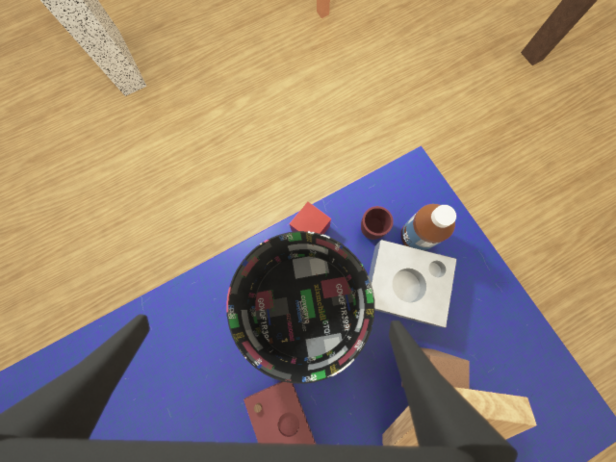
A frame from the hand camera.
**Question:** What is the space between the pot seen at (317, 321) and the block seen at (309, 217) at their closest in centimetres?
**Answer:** approximately 1.3 centimetres

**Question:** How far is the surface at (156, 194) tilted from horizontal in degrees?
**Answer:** approximately 0°

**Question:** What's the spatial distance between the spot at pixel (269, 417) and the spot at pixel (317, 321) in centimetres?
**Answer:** approximately 16.0 centimetres

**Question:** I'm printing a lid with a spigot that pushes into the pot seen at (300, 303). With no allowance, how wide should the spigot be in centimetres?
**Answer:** approximately 18.2 centimetres

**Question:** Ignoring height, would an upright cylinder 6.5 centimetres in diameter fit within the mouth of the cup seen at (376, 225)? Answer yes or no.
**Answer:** no

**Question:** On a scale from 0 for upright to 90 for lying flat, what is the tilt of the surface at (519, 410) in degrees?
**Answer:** approximately 60°

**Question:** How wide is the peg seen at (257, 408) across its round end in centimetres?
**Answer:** approximately 1.1 centimetres

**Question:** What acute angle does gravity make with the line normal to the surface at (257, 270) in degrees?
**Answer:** approximately 87°

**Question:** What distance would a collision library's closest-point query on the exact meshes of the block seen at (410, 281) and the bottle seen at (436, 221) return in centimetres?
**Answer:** approximately 0.8 centimetres

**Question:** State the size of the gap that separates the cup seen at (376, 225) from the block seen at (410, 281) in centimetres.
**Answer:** approximately 0.8 centimetres

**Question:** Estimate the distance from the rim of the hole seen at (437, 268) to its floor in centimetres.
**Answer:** approximately 2.1 centimetres

